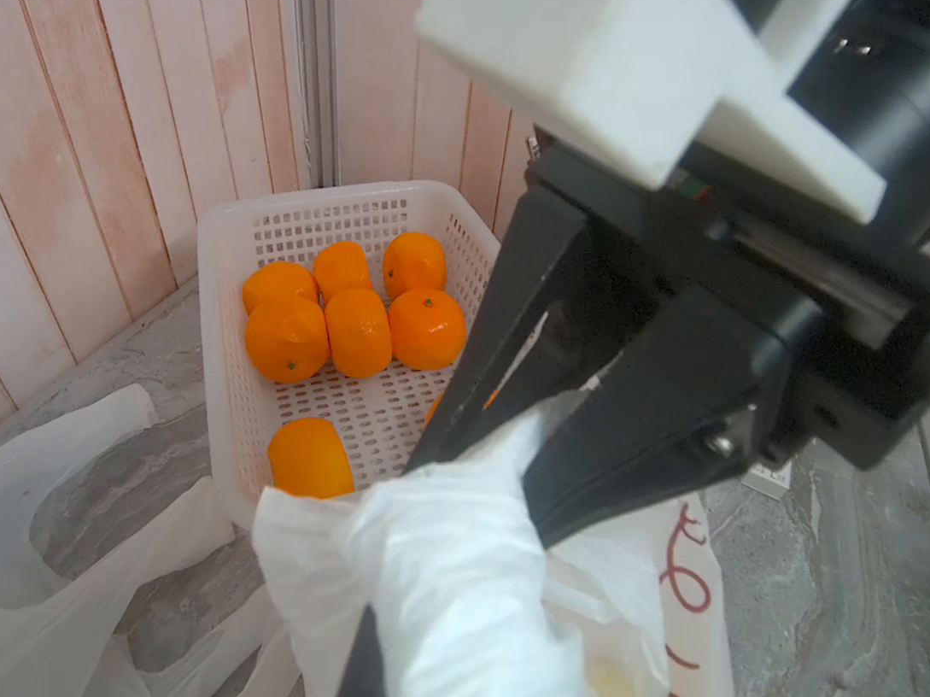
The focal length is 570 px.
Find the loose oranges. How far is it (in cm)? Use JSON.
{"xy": [354, 329], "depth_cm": 49.0}
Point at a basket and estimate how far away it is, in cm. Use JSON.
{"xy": [222, 344], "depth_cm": 42.4}
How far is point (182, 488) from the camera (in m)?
0.450
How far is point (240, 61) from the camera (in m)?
0.646
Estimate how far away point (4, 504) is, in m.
0.412
